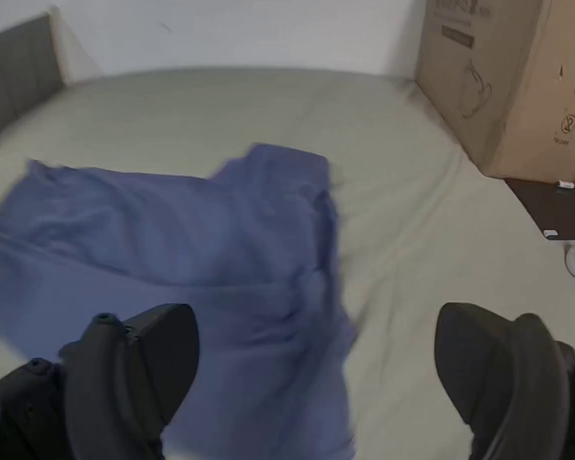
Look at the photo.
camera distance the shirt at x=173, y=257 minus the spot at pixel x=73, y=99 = -44.6 centimeters
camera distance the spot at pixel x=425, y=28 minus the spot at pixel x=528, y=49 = 41.8 centimeters
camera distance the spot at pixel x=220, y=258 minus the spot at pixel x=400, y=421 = 11.9 centimeters
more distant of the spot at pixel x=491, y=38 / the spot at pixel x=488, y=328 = the spot at pixel x=491, y=38
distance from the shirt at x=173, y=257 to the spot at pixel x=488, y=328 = 31.0 centimeters
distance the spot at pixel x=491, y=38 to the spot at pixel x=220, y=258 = 59.7 centimeters
